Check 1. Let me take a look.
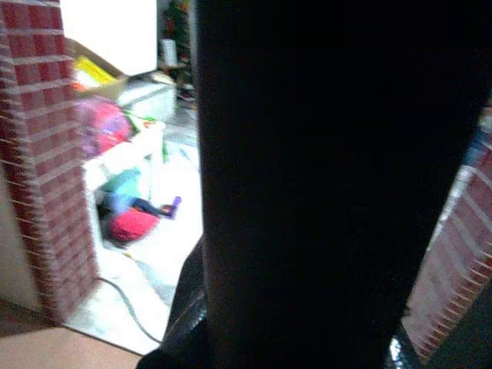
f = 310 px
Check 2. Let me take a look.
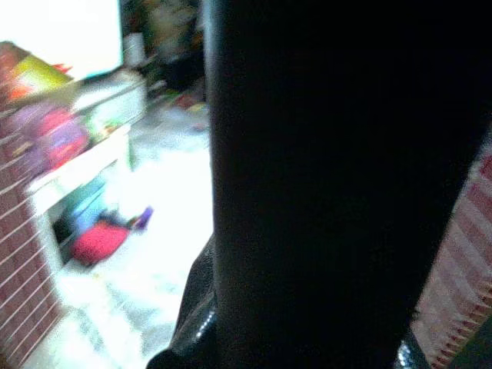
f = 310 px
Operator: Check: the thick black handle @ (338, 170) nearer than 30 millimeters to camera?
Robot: No
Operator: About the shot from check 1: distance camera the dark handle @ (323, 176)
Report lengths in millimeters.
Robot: 48 millimeters
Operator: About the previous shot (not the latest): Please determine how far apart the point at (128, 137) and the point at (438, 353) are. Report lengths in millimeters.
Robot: 1032 millimeters
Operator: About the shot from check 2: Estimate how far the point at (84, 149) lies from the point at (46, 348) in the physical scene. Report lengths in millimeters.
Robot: 550 millimeters
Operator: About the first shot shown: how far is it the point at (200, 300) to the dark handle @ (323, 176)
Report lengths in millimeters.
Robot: 39 millimeters
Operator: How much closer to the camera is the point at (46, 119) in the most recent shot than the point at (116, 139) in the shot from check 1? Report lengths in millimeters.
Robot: 178 millimeters
